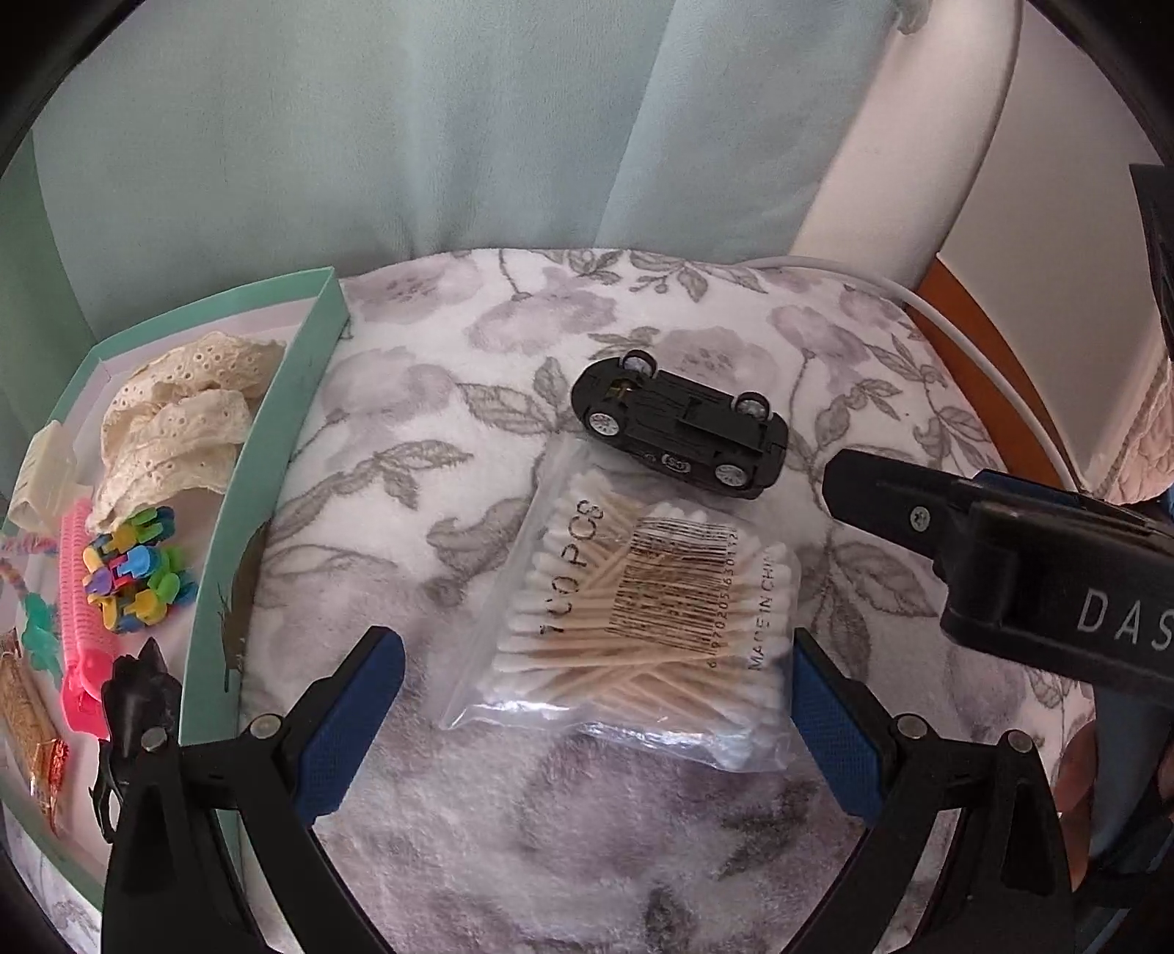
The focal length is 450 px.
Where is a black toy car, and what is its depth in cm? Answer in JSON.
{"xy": [719, 442], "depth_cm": 13.8}
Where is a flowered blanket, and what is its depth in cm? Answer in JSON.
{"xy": [486, 839], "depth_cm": 9.5}
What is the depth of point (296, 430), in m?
0.156
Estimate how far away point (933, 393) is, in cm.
20.5
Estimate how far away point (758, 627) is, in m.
0.098
